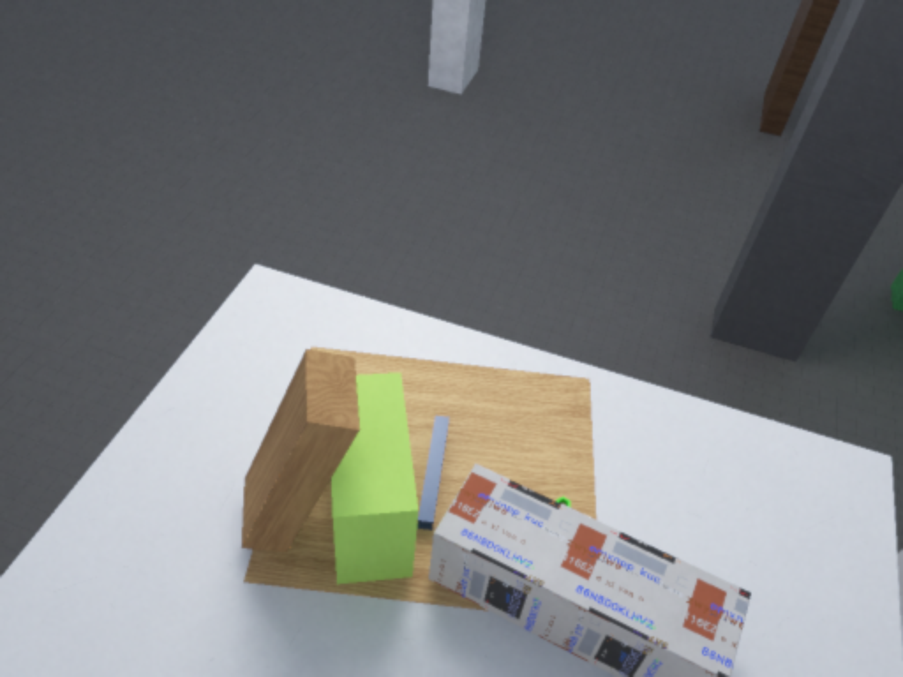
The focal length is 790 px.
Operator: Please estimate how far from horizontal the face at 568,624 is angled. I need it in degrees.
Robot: 90°.
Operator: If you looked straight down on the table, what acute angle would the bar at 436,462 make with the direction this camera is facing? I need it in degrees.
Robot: 2°.
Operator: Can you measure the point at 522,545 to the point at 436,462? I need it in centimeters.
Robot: 14.8 cm.
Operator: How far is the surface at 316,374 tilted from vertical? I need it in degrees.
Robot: 70°.
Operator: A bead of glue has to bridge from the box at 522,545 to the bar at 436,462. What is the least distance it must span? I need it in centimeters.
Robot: 1.9 cm.
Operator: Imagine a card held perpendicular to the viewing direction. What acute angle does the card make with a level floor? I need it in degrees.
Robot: 43°.
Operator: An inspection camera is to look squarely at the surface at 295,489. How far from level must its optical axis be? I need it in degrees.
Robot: 0°.
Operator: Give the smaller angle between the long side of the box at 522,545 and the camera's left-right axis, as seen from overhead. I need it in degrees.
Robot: 27°.
